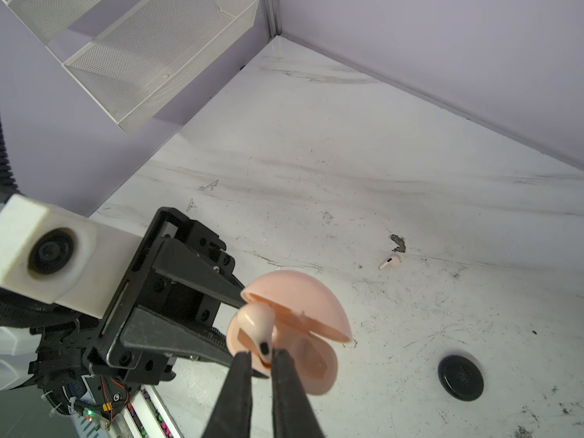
Operator: Tell me the distance from the viewpoint to the pale whitish-pink earbud seen at 256,315. Round it. Write numbers in words.
Robot: eleven centimetres
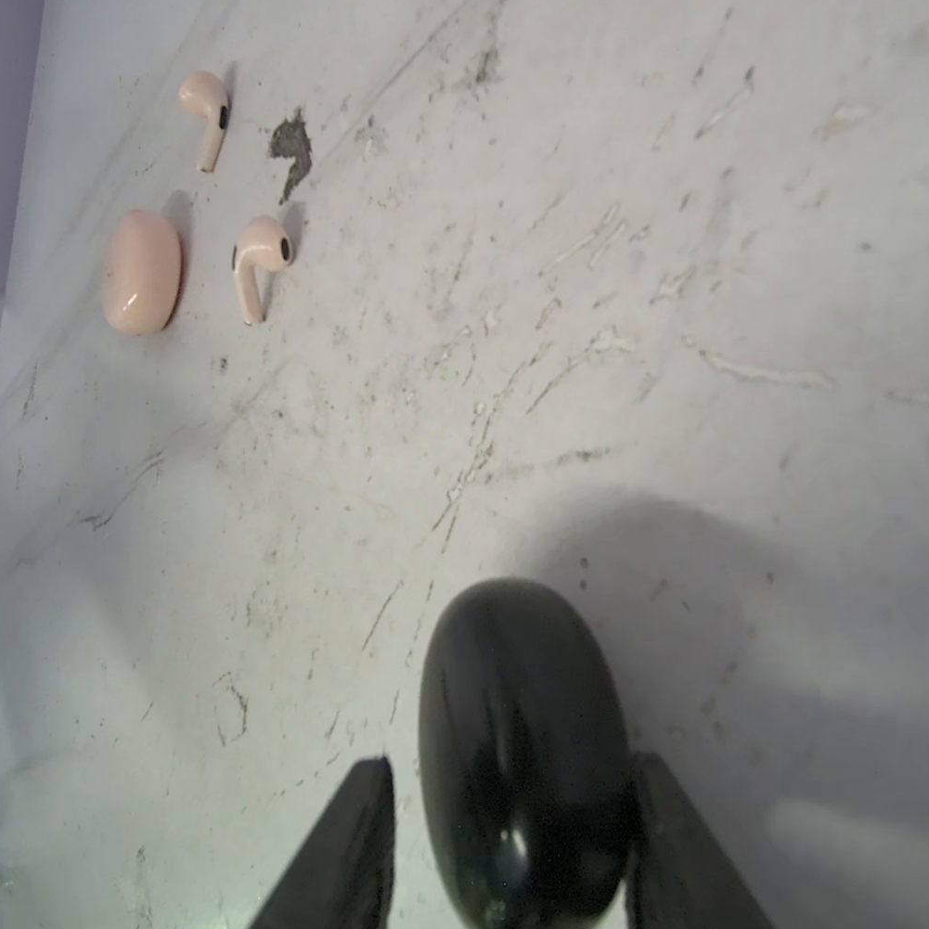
Operator: Tell me the distance from the viewpoint to the dark stain seen at 290,144. Round it. Write numbers in words.
Robot: twenty centimetres
